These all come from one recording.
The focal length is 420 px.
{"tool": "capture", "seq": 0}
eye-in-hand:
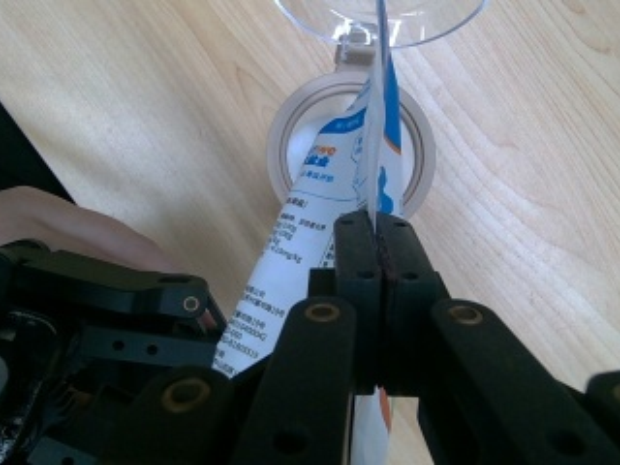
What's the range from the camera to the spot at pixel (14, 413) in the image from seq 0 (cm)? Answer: 12.6
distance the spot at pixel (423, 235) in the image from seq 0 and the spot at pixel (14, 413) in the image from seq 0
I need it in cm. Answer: 23.5
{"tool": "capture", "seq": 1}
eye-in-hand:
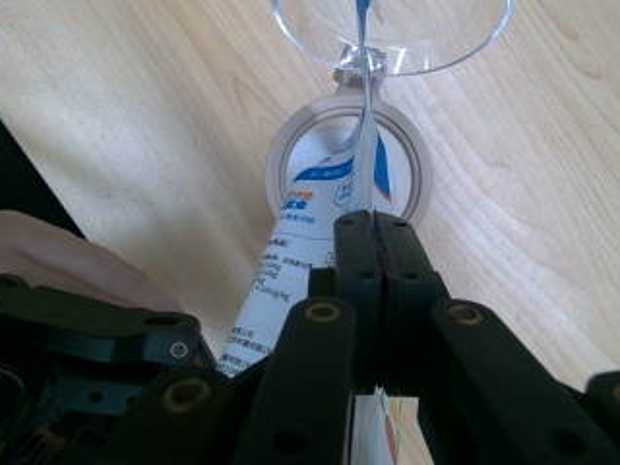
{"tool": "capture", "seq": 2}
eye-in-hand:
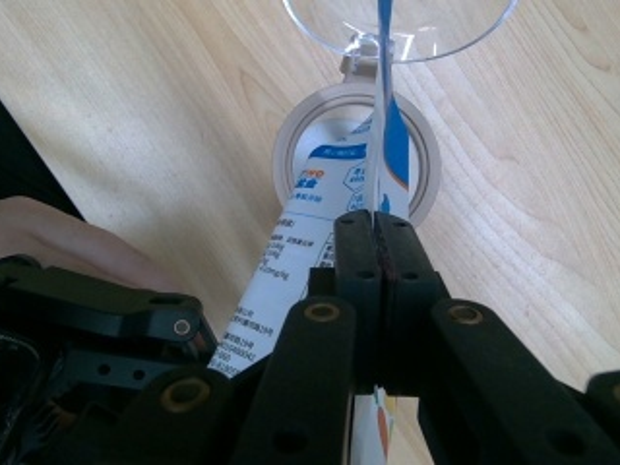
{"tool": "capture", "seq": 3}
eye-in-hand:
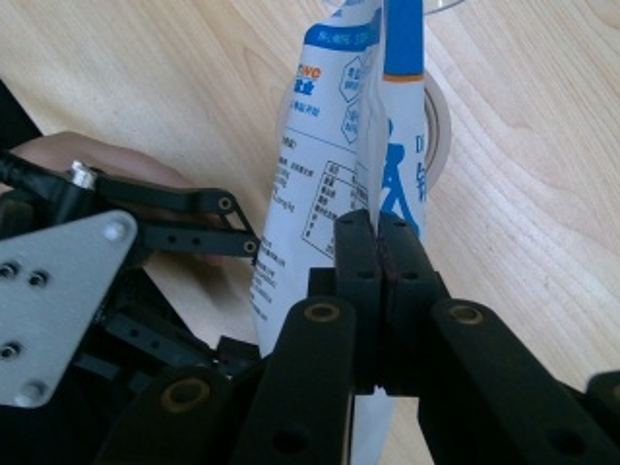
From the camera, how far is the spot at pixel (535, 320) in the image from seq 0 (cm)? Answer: 28.8
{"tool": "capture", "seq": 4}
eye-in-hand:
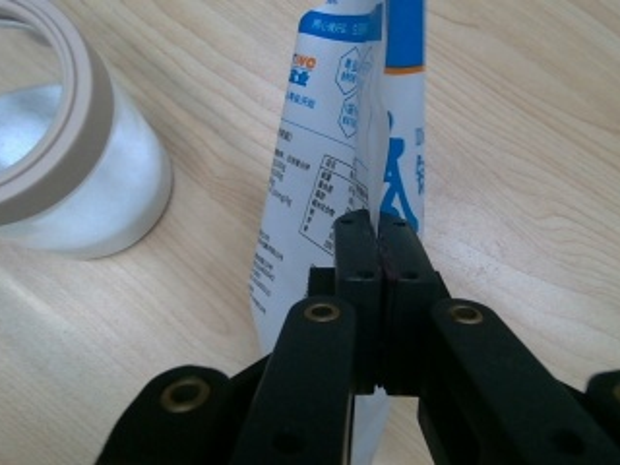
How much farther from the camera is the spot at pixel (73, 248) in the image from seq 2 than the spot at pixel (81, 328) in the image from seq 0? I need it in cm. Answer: 3.2
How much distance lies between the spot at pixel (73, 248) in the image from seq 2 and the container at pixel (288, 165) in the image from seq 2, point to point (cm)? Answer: 9.3
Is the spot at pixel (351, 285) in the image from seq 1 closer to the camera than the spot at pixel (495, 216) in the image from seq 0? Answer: yes
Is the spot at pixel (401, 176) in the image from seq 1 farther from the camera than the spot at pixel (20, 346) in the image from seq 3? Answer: yes
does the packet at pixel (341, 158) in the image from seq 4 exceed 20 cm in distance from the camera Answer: no
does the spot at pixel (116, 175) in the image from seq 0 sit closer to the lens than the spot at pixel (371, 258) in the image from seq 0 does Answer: no
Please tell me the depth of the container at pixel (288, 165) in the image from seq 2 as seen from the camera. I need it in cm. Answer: 19.3
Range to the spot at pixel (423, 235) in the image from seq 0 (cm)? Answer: 28.7
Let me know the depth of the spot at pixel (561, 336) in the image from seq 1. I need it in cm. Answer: 29.7
